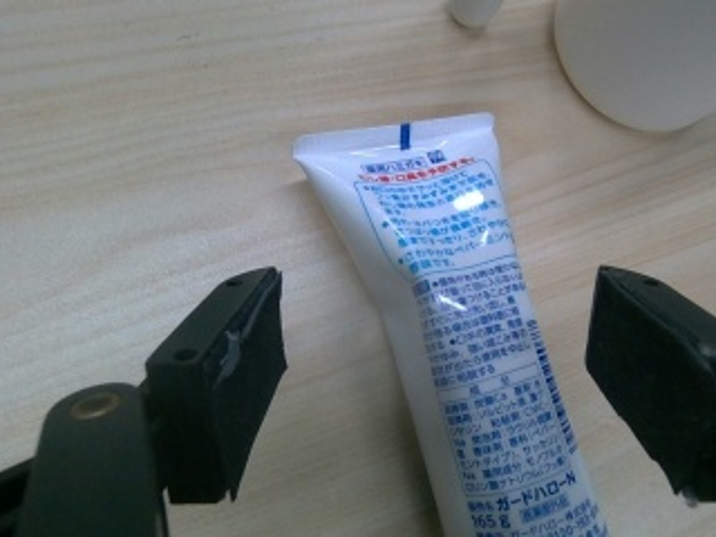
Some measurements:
Question: How far is the spot at pixel (x=515, y=86) from me, looking through this camera? I need it in centimeters. Answer in JSON.
Answer: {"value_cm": 17}

Question: What distance is the tube at (x=453, y=291) from the camera at? I need it in centimeters. Answer in JSON.
Answer: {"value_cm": 11}

Question: Could you estimate how far the spot at pixel (x=663, y=151) is from the camera? I need it in centimeters. Answer in JSON.
Answer: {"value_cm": 17}

Question: The spot at pixel (x=573, y=148) or the spot at pixel (x=25, y=280): which one is farther away from the camera? Answer in JSON.
Answer: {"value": "spot at pixel (x=573, y=148)"}

Question: Is the spot at pixel (x=688, y=202) less than 30 cm out from the lens? Answer in JSON.
Answer: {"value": true}

Question: Can you tell if the spot at pixel (x=381, y=399) is closer to the camera than the spot at pixel (x=455, y=513)? Answer in JSON.
Answer: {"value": false}

